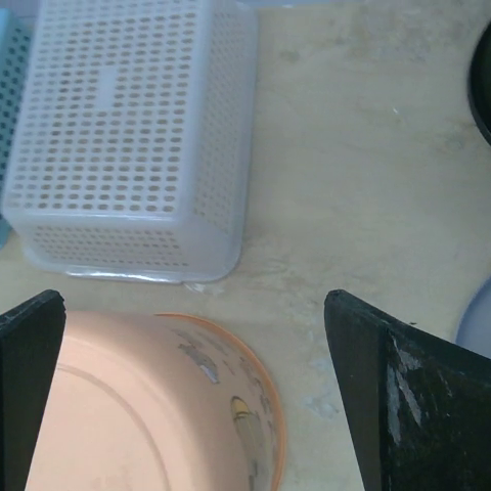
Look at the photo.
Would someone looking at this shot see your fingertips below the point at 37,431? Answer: no
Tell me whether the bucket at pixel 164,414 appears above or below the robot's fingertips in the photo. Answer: below
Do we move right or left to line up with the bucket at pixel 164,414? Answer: left
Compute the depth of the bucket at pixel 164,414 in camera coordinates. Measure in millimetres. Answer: 214 millimeters
